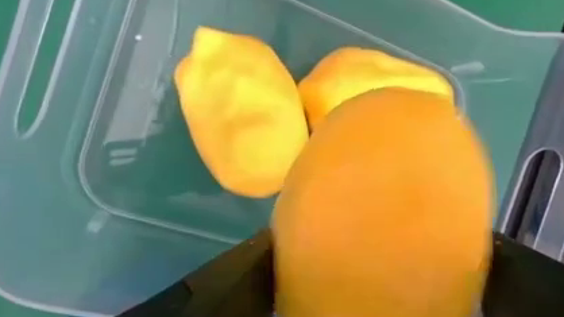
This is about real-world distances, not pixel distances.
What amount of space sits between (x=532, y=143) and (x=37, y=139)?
0.28 metres

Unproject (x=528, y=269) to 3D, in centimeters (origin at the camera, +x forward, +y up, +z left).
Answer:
(7.6, -2.0, -4.6)

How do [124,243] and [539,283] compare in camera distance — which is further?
[124,243]

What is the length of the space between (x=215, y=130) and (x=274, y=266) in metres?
0.08

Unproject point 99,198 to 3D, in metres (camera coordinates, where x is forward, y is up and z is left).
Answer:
(0.212, -0.019, 0.085)

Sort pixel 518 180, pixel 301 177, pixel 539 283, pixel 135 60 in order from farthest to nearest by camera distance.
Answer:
pixel 518 180 > pixel 135 60 > pixel 301 177 > pixel 539 283

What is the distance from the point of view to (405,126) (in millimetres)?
87

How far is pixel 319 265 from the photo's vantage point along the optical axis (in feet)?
0.28

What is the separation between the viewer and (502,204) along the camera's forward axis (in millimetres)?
267

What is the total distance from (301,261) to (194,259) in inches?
5.78

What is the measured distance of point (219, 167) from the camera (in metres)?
0.17

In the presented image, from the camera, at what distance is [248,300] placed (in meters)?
0.08

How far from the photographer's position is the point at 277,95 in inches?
6.50

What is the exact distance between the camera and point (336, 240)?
0.282 feet

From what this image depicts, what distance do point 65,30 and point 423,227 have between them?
182 millimetres

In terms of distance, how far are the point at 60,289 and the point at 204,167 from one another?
87 mm

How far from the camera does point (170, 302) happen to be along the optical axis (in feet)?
0.22

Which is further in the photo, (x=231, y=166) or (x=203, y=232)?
(x=203, y=232)

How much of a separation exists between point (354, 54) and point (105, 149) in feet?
0.40

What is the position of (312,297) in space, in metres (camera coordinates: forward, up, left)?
(0.088, -0.028, -0.006)

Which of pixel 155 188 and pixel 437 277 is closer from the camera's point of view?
pixel 437 277

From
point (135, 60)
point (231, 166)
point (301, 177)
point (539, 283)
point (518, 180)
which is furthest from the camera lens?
point (518, 180)

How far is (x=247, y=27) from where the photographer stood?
216 millimetres
